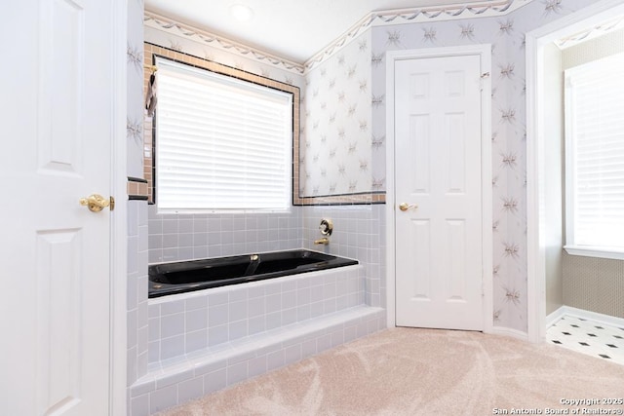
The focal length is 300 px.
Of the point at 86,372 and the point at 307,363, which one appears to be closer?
the point at 86,372

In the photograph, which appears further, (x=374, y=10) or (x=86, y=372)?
(x=374, y=10)

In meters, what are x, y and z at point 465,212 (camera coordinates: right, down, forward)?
(1.10, 0.04, 2.13)

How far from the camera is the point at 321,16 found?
2.27m

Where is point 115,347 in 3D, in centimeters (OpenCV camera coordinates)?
(-79, 56, 119)

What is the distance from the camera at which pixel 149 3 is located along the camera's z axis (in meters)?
2.12

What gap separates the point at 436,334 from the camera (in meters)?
2.07

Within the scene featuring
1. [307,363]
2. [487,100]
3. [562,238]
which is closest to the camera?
[307,363]

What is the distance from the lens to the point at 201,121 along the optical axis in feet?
8.13

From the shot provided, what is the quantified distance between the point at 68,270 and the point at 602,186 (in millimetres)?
3439

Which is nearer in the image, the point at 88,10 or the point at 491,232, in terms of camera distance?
the point at 88,10

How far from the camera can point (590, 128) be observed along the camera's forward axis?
2.40m

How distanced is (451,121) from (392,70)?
58 centimetres

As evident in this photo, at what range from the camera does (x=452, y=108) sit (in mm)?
2146

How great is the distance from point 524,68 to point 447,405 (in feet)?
6.81

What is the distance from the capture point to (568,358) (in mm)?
1735

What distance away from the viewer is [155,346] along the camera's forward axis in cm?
141

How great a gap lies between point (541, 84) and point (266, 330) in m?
2.33

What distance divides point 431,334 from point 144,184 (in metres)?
2.02

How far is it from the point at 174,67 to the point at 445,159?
7.22 ft

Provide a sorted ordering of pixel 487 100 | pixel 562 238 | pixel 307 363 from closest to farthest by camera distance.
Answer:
pixel 307 363
pixel 487 100
pixel 562 238

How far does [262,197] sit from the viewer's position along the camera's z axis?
2.84 metres

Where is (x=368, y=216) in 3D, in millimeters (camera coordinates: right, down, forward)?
(439, 69, 2316)
